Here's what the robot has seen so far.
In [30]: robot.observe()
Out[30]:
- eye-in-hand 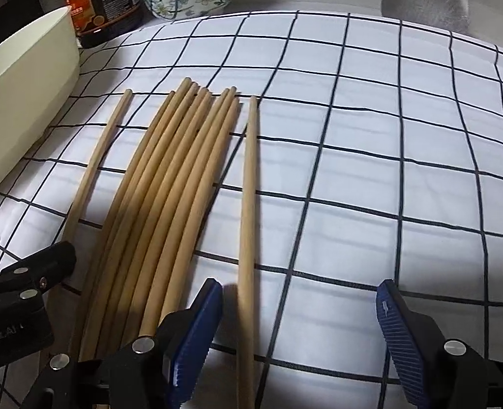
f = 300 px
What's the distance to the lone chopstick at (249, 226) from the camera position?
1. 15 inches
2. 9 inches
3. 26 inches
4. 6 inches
4. 6 inches
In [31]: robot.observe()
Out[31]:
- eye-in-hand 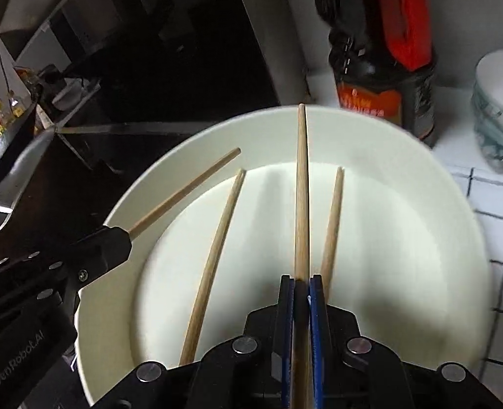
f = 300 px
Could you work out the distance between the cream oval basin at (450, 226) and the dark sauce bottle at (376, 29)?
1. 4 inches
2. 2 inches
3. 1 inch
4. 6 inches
4. 6 inches
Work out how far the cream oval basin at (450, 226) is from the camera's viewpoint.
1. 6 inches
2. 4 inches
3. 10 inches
1. 6 inches
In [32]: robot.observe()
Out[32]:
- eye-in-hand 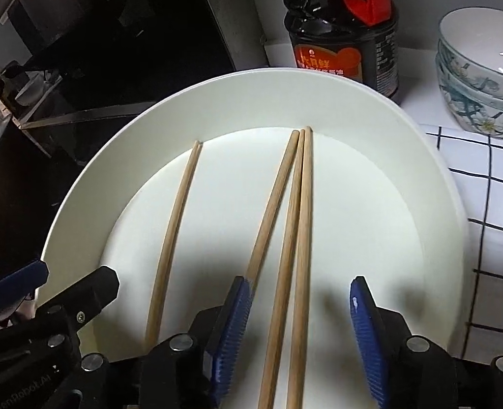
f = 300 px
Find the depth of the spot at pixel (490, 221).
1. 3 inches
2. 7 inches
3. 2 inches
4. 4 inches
2. 7 inches
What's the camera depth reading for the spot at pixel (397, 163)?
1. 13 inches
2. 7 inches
2. 7 inches
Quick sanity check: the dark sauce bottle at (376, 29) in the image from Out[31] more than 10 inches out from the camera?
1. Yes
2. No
2. No
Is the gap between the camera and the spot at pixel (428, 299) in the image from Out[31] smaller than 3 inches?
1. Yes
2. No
2. No
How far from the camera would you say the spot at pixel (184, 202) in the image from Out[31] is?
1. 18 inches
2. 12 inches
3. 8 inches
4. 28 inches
2. 12 inches
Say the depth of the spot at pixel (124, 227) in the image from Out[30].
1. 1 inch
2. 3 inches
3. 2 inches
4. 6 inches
4. 6 inches
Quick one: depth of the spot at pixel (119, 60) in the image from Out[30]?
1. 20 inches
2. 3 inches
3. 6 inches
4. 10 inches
4. 10 inches
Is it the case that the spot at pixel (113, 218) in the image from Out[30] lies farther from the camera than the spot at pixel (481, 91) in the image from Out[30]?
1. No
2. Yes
1. No
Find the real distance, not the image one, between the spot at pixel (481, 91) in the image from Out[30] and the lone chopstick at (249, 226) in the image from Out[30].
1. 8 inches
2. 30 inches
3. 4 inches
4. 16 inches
1. 8 inches
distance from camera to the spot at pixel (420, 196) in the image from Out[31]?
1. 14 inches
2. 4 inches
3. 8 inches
3. 8 inches
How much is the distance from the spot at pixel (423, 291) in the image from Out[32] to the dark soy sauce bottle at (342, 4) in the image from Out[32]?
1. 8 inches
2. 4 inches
1. 8 inches
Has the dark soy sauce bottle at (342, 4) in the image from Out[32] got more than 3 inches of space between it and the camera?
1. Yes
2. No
1. Yes
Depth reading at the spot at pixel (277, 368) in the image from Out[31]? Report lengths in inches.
3 inches
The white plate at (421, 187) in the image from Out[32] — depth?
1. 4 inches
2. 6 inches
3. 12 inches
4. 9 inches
2. 6 inches
